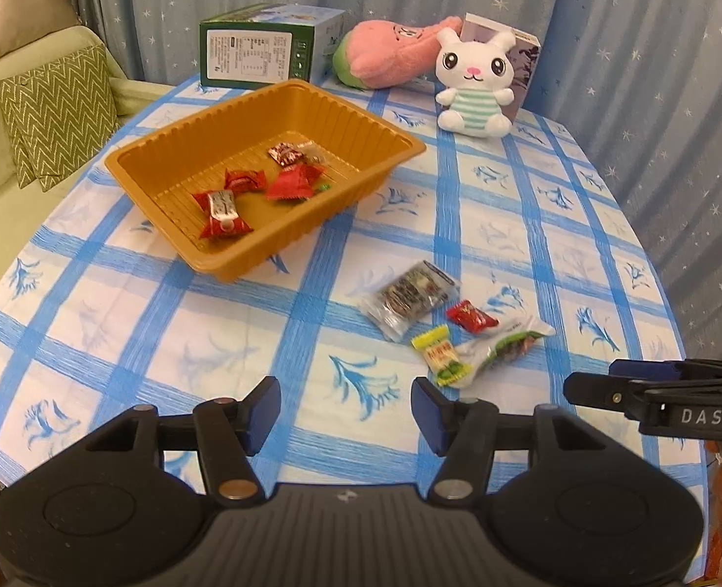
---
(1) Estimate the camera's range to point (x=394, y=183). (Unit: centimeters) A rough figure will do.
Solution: 42
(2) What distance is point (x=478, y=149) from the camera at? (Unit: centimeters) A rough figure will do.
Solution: 52
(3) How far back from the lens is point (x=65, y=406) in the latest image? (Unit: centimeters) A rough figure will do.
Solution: 21
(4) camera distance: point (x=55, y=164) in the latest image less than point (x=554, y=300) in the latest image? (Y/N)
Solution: N.
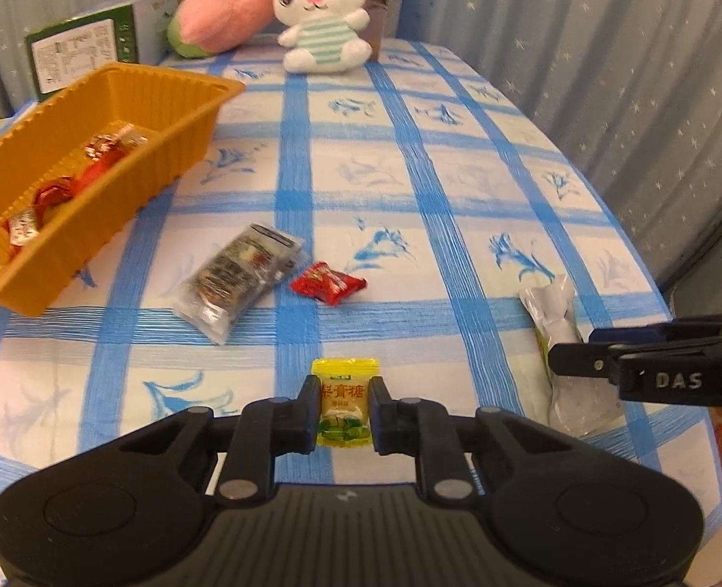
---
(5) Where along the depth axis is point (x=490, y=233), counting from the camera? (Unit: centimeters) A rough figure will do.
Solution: 29
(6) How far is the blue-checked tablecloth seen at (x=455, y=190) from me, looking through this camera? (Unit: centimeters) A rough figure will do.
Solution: 32
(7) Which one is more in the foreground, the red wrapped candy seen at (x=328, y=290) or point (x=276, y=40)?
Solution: red wrapped candy seen at (x=328, y=290)
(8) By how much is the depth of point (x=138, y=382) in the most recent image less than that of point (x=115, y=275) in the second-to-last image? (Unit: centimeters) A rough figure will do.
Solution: 11
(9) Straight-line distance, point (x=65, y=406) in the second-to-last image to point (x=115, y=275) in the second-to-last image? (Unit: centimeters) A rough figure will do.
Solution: 13
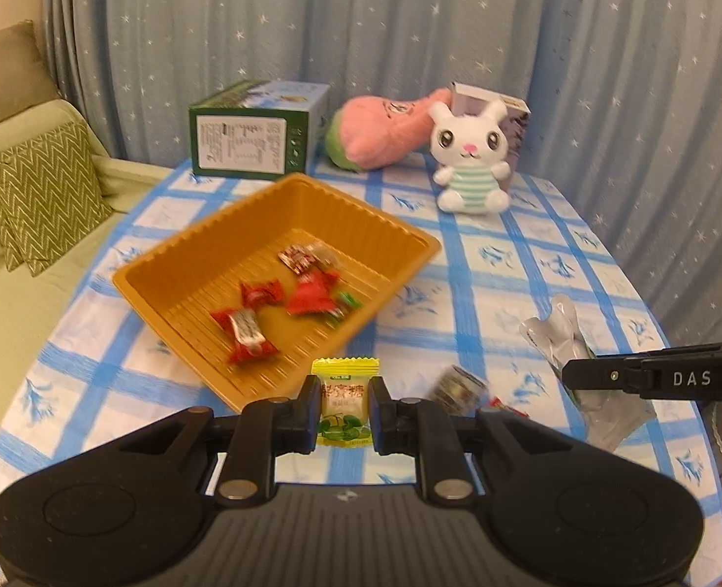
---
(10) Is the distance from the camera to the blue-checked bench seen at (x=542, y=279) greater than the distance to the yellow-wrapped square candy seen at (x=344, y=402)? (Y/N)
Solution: Y.
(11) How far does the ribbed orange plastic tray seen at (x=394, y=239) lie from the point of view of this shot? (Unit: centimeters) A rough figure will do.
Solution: 41
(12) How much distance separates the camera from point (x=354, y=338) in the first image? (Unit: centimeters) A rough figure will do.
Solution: 29
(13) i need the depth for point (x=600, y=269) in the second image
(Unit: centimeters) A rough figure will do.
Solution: 29
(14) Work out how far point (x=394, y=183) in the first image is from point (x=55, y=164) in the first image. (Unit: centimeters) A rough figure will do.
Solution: 107
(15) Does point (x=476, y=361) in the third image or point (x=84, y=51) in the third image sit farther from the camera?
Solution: point (x=84, y=51) in the third image
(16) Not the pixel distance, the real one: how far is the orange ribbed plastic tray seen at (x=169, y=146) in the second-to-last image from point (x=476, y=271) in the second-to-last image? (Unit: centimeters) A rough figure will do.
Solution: 25
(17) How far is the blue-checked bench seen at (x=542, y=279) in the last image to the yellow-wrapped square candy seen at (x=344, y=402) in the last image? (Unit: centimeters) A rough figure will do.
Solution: 43
